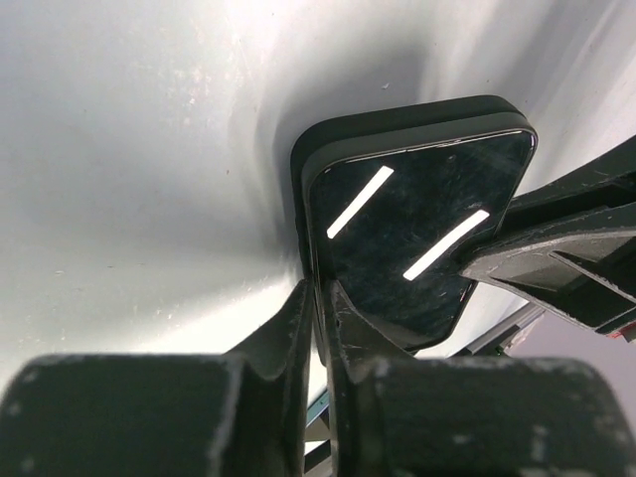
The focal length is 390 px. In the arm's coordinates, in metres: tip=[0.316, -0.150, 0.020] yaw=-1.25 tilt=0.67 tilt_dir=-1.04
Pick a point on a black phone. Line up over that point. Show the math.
Black phone: pixel (400, 188)
Going straight down, the gripper lands at: (297, 268)
Gap right in the image ≈ 0.023 m
Gap up in the image ≈ 0.043 m
Image right, in the arm's axes = (cos(yaw), sin(yaw)) = (cos(-1.25), sin(-1.25)) = (0.315, -0.949)
Image up, in the arm's axes = (-sin(yaw), cos(yaw)) = (0.949, 0.315)
Move = gap right × image right + gap up × image up = 0.023 × (0.315, -0.949) + 0.043 × (0.949, 0.315) = (0.048, -0.008) m
Target = tip + move = (0.316, -0.150) + (0.048, -0.008) = (0.364, -0.158) m
Length of the move = √(0.048² + (-0.008)²) = 0.049 m
Lined up before moving (within 0.02 m)? 0.049 ≥ 0.02, so no
